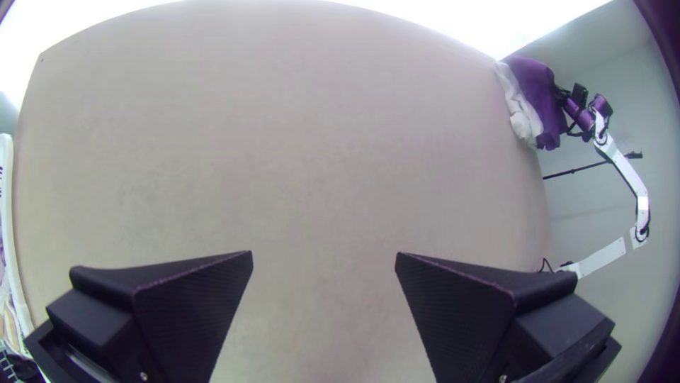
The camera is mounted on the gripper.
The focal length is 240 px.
**Could you estimate how far the surface at (297, 135) is from the camera? Use centimeters. Round it.**
26cm.

**Tell me how far into the scene the surface at (387, 301) sits, measured from the camera. Use centimeters. Round it.**
27cm.

**what depth is the surface at (290, 325) at
Use centimeters. Round it.**
22cm.

